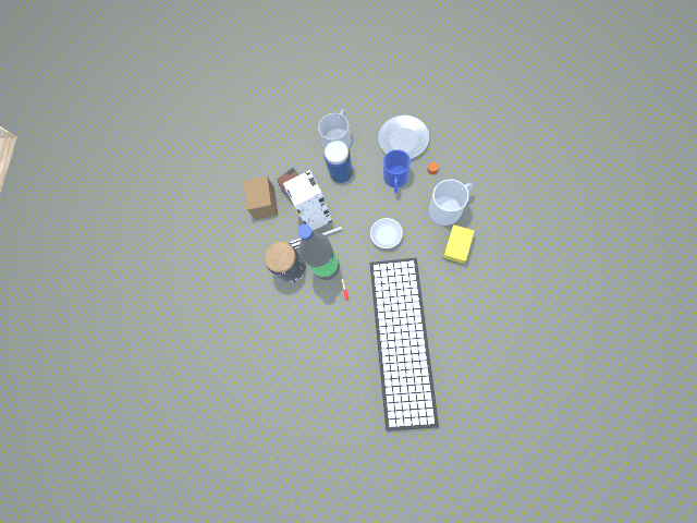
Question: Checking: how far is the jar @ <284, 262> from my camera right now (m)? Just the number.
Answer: 0.961

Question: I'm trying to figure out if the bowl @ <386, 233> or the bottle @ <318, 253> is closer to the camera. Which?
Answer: bottle

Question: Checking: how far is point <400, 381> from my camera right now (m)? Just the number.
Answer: 0.964

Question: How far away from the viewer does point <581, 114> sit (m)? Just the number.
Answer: 1.128

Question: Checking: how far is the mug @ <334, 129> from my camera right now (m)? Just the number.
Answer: 1.191

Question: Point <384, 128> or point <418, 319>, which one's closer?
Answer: point <418, 319>

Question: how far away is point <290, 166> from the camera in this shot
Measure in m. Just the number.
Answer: 1.176

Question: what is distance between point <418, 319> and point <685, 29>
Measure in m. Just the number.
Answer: 1.224

